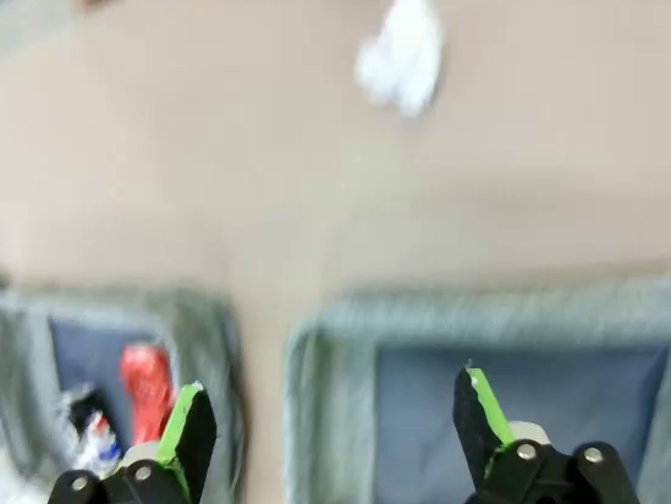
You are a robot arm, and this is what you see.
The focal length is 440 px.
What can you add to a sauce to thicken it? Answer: A cornstarch and water mix
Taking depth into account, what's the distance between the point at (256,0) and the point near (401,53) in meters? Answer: The direct distance between the point at (256,0) and the point near (401,53) works out to 0.142 metres.
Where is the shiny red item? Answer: In the left container
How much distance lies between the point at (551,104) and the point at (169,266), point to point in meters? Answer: The real-world distance between the point at (551,104) and the point at (169,266) is approximately 0.319 metres.
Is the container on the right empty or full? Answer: The container on the right looks empty in the part that can be seen.
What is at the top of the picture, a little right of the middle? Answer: A crumpled white item, maybe paper or cloth
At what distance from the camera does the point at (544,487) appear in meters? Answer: From the viewpoint of this photo, the point at (544,487) is 0.085 metres away.
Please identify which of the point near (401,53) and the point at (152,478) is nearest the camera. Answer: In the depth comparison of the point near (401,53) and the point at (152,478), the closer one is the point at (152,478).
